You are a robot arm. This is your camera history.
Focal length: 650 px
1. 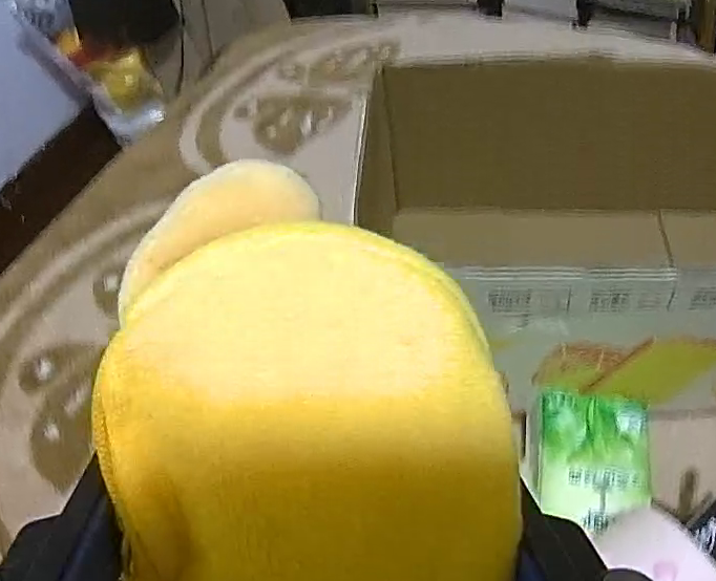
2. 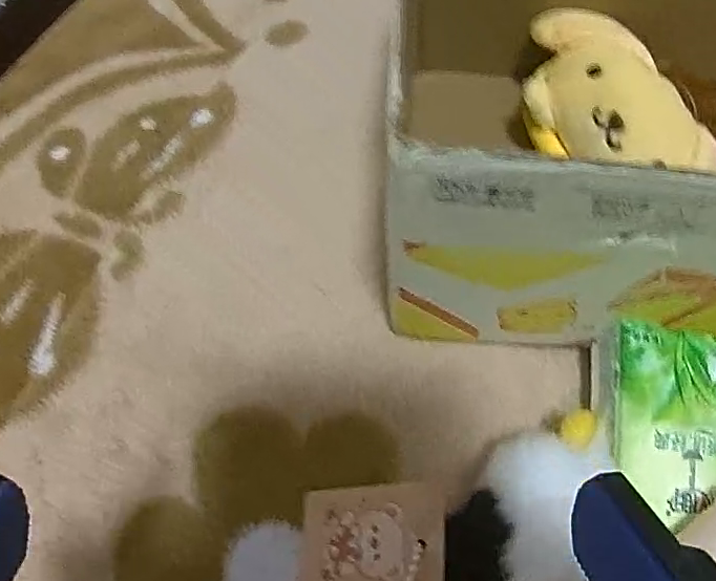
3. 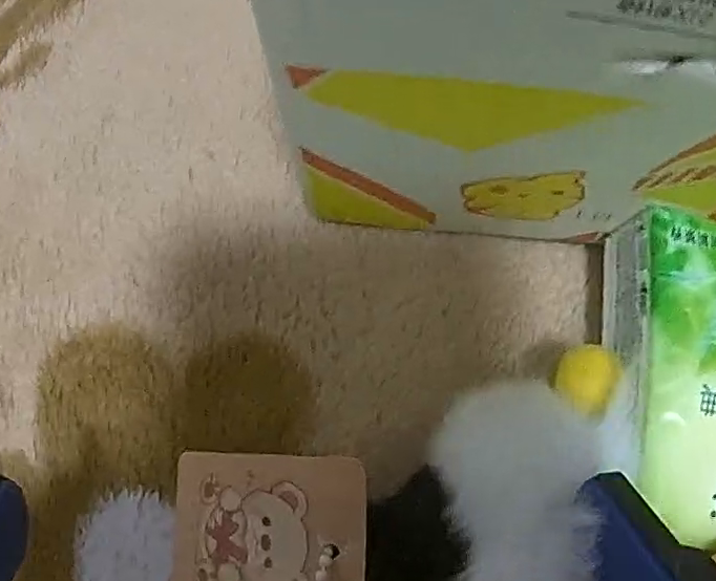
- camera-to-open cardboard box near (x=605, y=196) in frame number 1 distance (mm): 374
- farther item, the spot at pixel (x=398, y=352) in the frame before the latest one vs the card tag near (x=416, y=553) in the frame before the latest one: spot at pixel (x=398, y=352) in the frame before the latest one
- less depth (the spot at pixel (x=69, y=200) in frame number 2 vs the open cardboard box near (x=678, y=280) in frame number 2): open cardboard box near (x=678, y=280) in frame number 2
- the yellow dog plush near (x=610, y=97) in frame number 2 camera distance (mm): 232
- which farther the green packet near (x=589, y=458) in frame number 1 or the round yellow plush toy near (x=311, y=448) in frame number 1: green packet
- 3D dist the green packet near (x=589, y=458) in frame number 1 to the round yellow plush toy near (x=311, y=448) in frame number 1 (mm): 207
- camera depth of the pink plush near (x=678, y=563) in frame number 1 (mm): 189
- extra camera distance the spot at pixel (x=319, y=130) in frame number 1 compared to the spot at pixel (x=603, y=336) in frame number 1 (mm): 258
